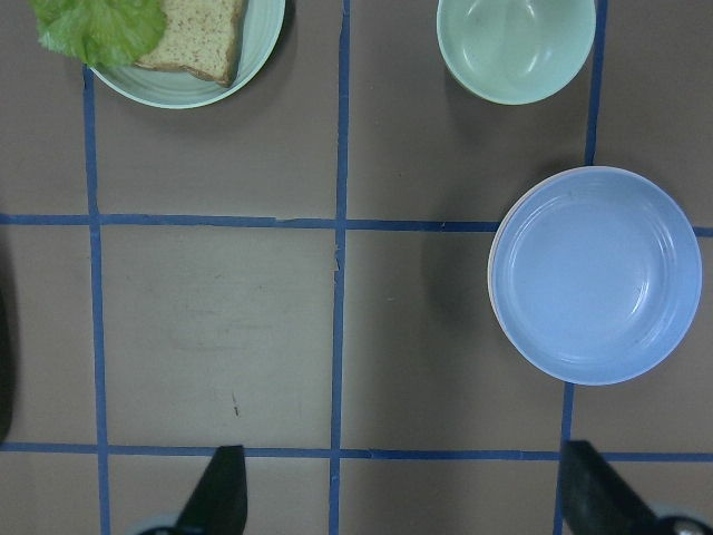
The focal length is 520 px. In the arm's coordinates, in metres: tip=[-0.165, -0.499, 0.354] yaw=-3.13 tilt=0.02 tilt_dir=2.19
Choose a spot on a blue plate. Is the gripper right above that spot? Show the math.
Blue plate: pixel (595, 261)
Spot straight below the gripper: (368, 283)
Offset right in the picture ≈ 0.226 m
Offset up in the picture ≈ 0.020 m
Picture right, in the arm's axes = (cos(yaw), sin(yaw)) = (cos(-3.13), sin(-3.13)) = (-1.000, -0.012)
Picture up, in the arm's axes = (-sin(yaw), cos(yaw)) = (0.012, -1.000)
Move = offset right × picture right + offset up × picture up = 0.226 × (-1.000, -0.012) + 0.020 × (0.012, -1.000) = (-0.226, -0.023) m
Goal = tip + move = (-0.165, -0.499) + (-0.226, -0.023) = (-0.391, -0.522) m
Length of the move = √((-0.226)² + (-0.023)²) = 0.227 m
Lined up (within 0.02 m)? 0.227 ≥ 0.02, so no
